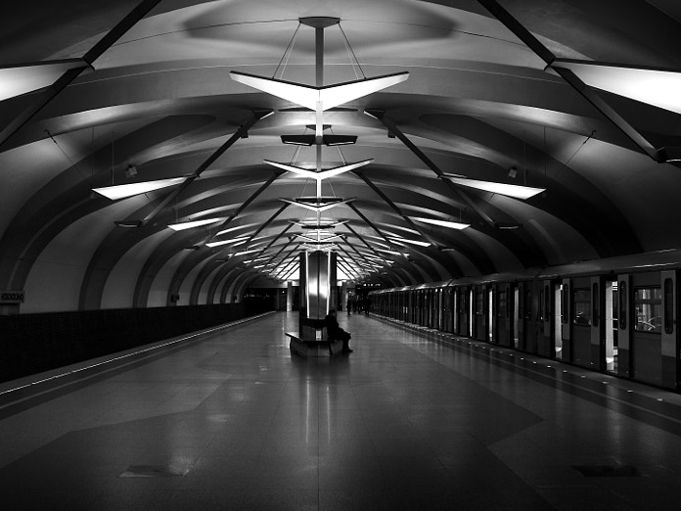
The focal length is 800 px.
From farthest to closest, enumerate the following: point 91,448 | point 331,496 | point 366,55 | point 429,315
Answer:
1. point 429,315
2. point 366,55
3. point 91,448
4. point 331,496

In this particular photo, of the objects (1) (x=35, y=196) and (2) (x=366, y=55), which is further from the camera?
(1) (x=35, y=196)

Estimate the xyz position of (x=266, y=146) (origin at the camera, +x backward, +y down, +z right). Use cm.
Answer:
(-2108, -288, -195)

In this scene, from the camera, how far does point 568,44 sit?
10.6 metres

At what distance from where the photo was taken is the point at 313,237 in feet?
145

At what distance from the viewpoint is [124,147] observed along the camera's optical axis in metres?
17.2

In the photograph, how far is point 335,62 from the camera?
1348 centimetres

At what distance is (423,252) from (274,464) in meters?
33.0

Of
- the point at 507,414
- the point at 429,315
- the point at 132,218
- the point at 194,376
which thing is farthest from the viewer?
the point at 429,315

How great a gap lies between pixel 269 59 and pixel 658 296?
857 centimetres

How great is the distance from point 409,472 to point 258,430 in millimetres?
2708

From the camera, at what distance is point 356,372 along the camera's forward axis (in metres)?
17.1

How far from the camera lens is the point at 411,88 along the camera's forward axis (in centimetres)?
1360

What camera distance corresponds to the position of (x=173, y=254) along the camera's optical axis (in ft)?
107

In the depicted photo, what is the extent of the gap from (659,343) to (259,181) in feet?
44.7

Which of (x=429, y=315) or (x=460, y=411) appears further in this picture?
(x=429, y=315)

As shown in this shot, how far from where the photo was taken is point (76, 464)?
752 cm

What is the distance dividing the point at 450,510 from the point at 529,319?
1955cm

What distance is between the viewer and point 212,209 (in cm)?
2751

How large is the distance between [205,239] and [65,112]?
2053 cm

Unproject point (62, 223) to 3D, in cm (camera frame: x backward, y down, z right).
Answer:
(-1926, -77, -676)

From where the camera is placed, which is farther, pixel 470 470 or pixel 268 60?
pixel 268 60

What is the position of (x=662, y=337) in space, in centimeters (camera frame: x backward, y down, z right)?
(-1506, 151, 596)
